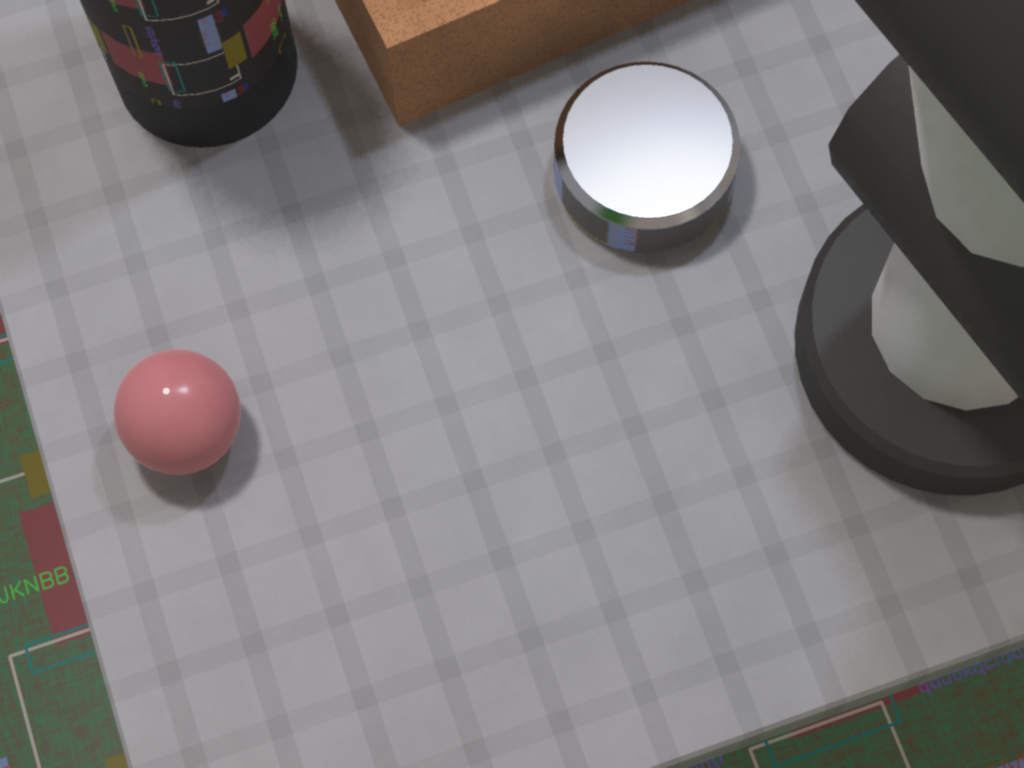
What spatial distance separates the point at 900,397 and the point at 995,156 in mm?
382

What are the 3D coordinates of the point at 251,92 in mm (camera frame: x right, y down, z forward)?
(-120, -134, 904)

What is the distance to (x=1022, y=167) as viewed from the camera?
1.514 ft

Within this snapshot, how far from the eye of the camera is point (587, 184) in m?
0.887

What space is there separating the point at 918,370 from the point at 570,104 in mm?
203

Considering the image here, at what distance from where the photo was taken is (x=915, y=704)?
1688mm

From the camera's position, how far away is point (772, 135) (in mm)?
933

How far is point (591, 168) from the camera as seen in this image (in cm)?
89.0

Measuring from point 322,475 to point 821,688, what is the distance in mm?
238

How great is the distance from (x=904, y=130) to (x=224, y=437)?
0.322 metres

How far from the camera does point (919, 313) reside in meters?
0.790

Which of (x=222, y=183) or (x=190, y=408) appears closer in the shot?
(x=190, y=408)

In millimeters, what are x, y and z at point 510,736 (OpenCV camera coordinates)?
(-1, 151, 839)

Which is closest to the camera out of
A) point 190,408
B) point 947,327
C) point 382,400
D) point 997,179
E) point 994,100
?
point 994,100

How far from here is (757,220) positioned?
3.014 ft

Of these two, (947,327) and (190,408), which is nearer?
(947,327)

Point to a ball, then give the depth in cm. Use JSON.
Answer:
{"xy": [177, 412], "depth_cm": 83.4}

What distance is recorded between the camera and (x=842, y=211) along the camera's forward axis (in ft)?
3.017
